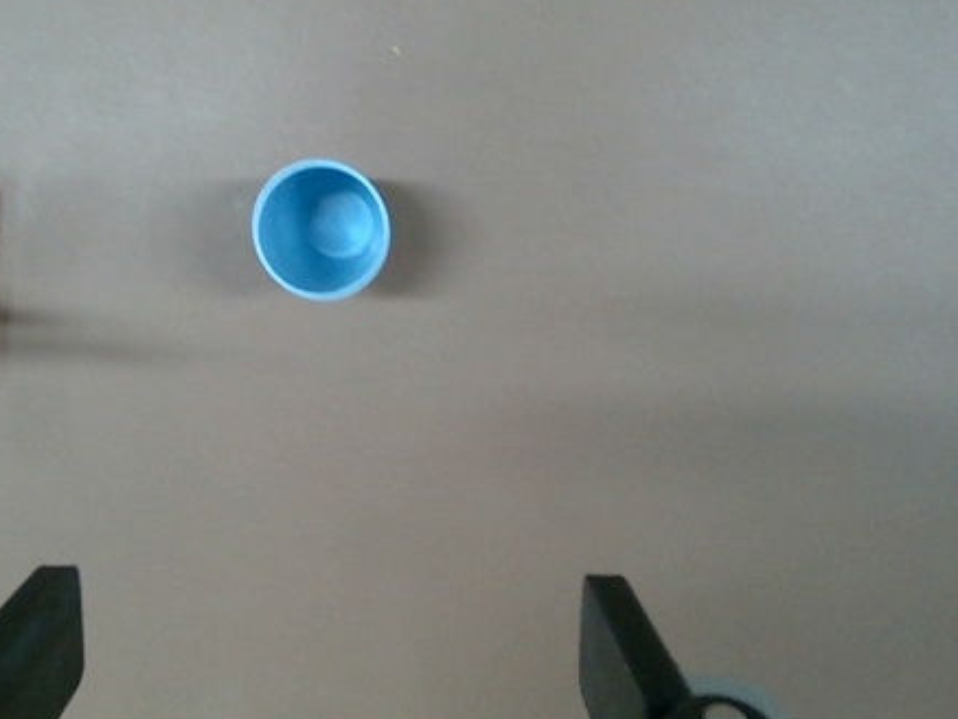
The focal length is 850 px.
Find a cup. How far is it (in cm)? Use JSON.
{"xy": [318, 213], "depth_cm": 57.6}
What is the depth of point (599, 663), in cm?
14.0
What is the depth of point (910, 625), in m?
0.610
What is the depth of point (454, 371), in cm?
59.8
